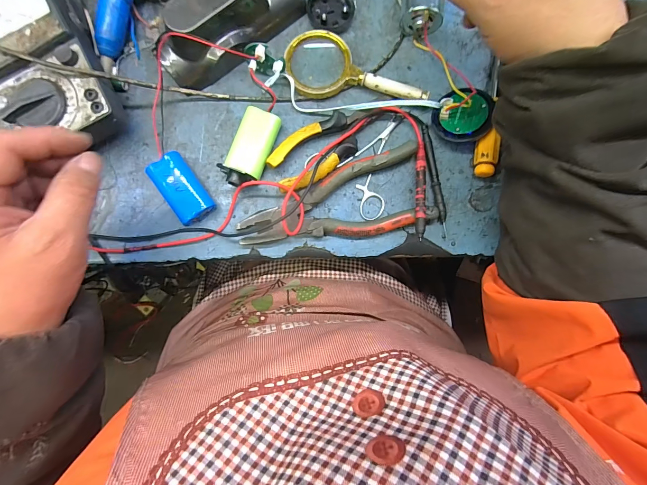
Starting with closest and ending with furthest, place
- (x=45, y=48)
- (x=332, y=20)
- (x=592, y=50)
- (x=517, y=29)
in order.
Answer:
(x=592, y=50), (x=517, y=29), (x=45, y=48), (x=332, y=20)

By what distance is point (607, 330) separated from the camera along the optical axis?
23.9cm

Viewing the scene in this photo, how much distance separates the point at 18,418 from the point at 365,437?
0.709 ft

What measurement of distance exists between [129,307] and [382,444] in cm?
114.9

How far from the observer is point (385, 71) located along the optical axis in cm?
34.0

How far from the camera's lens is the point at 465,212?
1.099 feet

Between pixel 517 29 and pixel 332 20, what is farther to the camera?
pixel 332 20

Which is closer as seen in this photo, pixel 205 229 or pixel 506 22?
pixel 506 22

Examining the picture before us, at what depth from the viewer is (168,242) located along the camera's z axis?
322mm

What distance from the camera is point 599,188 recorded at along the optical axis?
0.716ft

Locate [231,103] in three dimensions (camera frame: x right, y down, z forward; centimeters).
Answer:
(-9.5, -14.4, 33.5)

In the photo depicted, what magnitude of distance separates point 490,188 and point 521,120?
11.8 centimetres

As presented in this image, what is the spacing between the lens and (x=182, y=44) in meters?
0.305

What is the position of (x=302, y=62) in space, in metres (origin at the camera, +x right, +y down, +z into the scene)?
(-0.022, -0.188, 0.336)

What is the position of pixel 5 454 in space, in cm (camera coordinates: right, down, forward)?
(-21.1, 14.0, 21.5)

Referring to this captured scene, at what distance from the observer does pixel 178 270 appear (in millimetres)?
1084

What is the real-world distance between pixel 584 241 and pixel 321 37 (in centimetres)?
29.9

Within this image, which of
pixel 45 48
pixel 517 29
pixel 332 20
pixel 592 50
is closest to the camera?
pixel 592 50

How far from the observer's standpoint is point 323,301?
0.312 m

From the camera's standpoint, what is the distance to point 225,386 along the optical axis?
194mm

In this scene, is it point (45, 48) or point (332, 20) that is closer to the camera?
point (45, 48)

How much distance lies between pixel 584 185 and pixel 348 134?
19.4 centimetres

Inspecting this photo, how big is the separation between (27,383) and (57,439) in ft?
0.238
